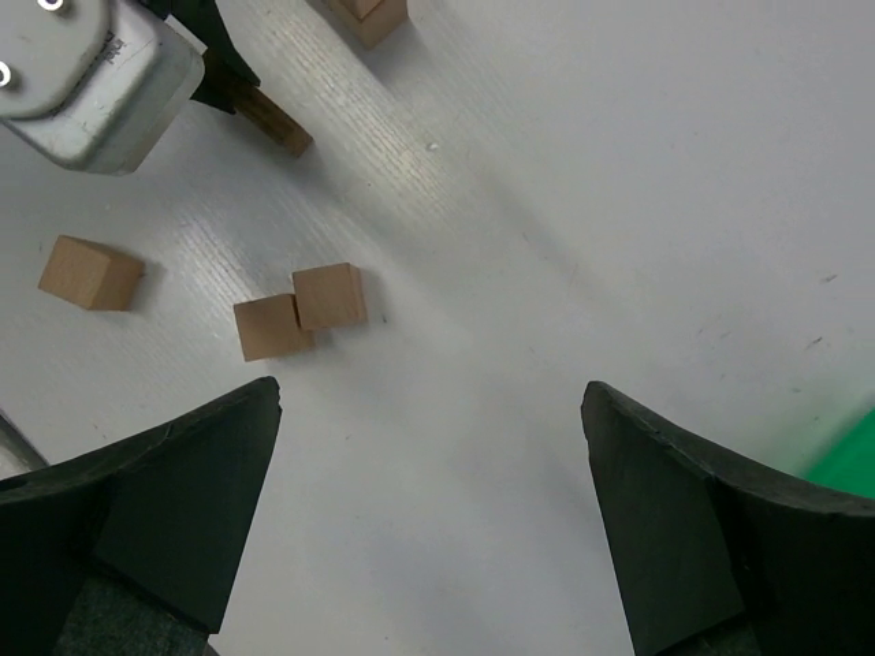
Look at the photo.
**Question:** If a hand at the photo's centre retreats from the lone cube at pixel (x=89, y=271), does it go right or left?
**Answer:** Right

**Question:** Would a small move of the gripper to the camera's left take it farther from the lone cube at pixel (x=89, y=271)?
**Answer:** No

